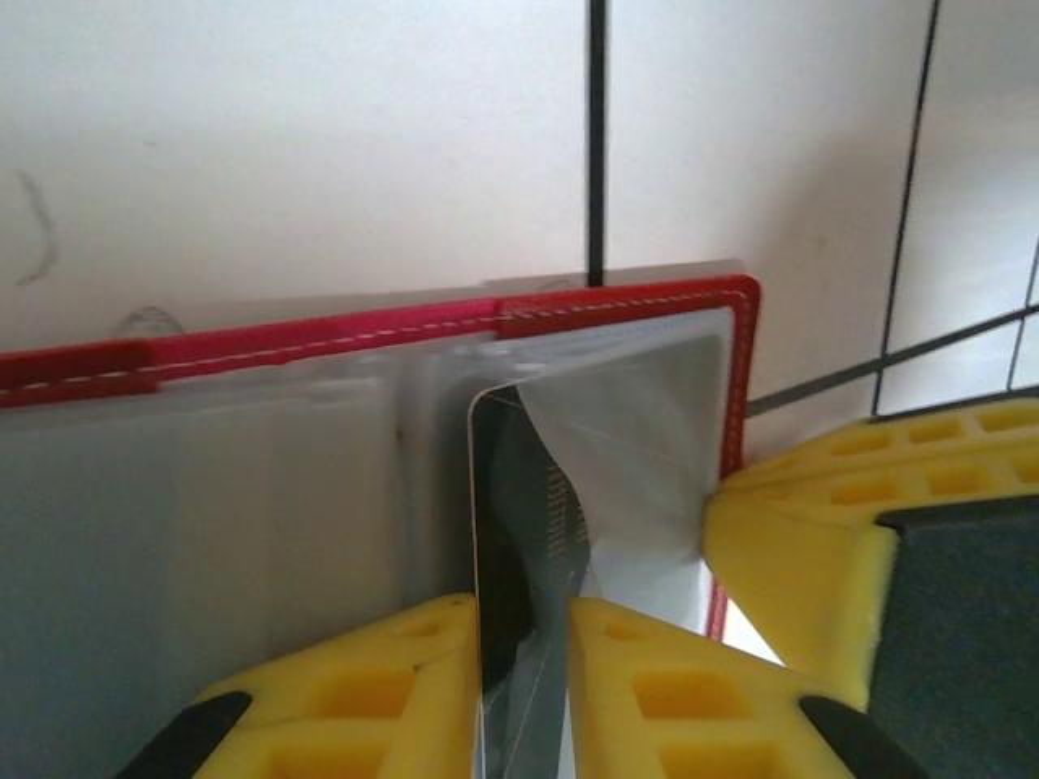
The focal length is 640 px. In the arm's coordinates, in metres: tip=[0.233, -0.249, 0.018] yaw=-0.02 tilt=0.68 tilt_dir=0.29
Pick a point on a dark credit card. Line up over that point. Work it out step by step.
Dark credit card: at (515, 518)
Going straight down, the gripper lands at: (513, 616)
Offset right in the picture ≈ 0.001 m
Offset up in the picture ≈ 0.016 m
Picture right, in the arm's axes = (cos(yaw), sin(yaw)) = (cos(-0.02), sin(-0.02)) = (1.000, -0.020)
Picture up, in the arm's axes = (-sin(yaw), cos(yaw)) = (0.020, 1.000)
Move = offset right × picture right + offset up × picture up = 0.001 × (1.000, -0.020) + 0.016 × (0.020, 1.000) = (0.001, 0.016) m
Goal = tip + move = (0.233, -0.249) + (0.001, 0.016) = (0.234, -0.233) m
Distance to move = √(0.001² + 0.016²) = 0.016 m
Lined up already (within 0.02 m)? 0.016 < 0.02, so yes
